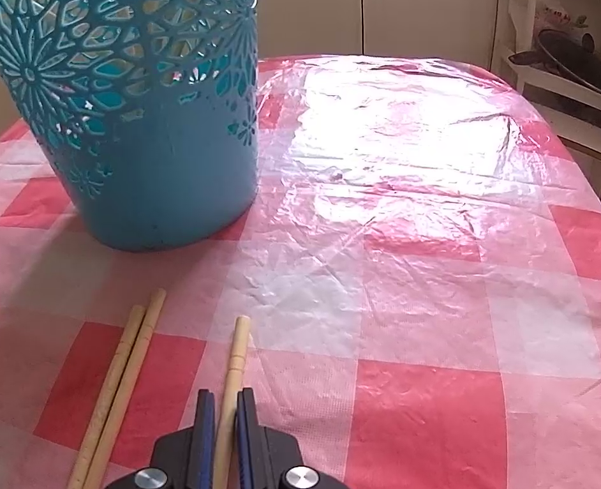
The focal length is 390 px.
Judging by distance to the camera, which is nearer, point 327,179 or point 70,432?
point 70,432

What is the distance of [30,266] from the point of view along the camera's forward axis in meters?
0.17

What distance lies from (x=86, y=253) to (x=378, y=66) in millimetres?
301

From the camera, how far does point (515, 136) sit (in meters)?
0.26

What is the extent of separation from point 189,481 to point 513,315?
0.14 meters

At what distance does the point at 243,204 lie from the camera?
192 mm

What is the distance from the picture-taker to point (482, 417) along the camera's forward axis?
11.8 centimetres

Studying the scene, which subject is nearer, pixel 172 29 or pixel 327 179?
pixel 172 29

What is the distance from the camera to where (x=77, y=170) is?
147mm

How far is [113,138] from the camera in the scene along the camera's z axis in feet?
0.44

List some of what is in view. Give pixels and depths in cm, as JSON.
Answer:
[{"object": "red-and-white checked table", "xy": [448, 340], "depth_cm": 14.1}, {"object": "single chopstick", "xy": [232, 366], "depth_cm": 13.3}, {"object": "teal basket", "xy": [153, 135], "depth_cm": 13.8}]

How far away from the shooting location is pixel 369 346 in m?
0.14

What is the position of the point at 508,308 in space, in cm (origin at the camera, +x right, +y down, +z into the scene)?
(9.1, 2.3, 15.1)

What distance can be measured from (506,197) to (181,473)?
21.3cm

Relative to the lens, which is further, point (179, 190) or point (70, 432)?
point (179, 190)

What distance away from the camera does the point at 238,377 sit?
130mm

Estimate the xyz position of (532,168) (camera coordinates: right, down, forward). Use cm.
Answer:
(15.7, -5.6, 22.8)

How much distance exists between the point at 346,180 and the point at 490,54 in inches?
40.28
